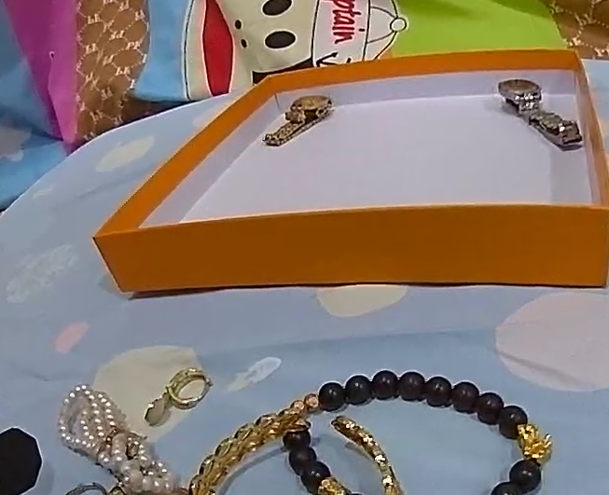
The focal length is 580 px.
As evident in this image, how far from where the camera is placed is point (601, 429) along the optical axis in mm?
132

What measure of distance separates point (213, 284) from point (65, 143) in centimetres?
50.4

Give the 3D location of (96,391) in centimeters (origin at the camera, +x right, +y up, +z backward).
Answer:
(-7.7, -4.9, -19.8)

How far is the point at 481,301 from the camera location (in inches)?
7.34

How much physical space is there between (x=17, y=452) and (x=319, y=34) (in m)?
0.449

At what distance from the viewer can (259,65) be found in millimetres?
523

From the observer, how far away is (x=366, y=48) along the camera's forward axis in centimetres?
49.6

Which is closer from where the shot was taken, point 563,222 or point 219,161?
point 563,222

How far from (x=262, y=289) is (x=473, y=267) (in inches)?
3.29

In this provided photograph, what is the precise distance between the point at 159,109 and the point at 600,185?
48.2 cm

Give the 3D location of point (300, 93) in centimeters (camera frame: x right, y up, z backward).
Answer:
(-0.5, 10.7, -39.2)

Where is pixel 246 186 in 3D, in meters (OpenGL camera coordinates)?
(-0.032, 0.034, -0.315)

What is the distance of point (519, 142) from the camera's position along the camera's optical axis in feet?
0.920

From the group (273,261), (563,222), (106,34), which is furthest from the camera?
(106,34)

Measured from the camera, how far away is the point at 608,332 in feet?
0.522

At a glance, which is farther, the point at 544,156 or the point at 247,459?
the point at 544,156

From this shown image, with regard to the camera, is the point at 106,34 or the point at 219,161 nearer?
the point at 219,161

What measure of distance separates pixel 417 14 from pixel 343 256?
378 millimetres

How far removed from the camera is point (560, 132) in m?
0.262

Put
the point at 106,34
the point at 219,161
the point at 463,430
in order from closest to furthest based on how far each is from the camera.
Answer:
1. the point at 463,430
2. the point at 219,161
3. the point at 106,34

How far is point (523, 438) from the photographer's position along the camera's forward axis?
0.435ft

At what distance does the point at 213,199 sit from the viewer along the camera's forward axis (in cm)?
31.3

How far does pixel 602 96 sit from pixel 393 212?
215 mm
